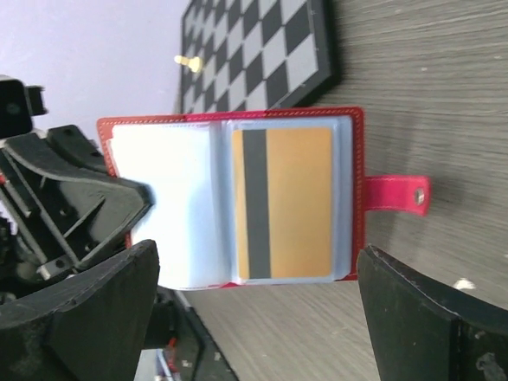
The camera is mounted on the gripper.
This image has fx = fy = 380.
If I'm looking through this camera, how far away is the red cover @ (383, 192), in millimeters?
210 mm
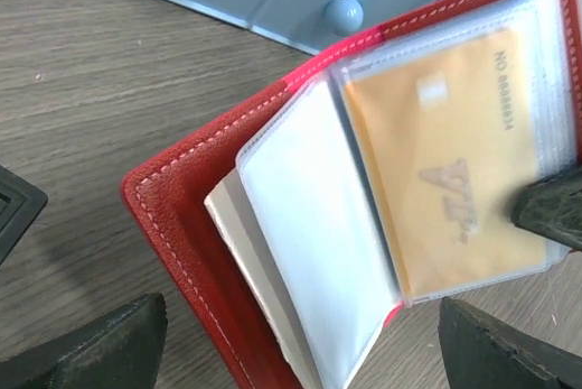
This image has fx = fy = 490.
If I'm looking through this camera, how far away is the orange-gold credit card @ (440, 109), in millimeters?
148 mm
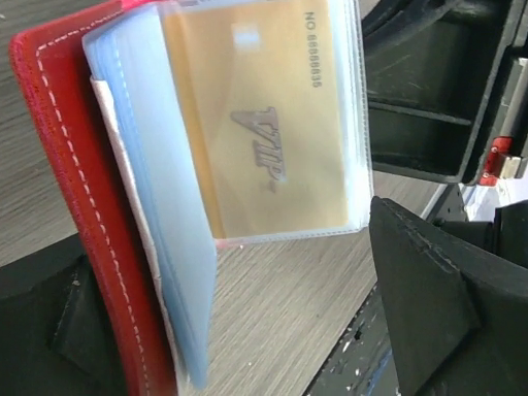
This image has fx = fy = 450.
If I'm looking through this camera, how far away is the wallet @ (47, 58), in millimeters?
71 mm
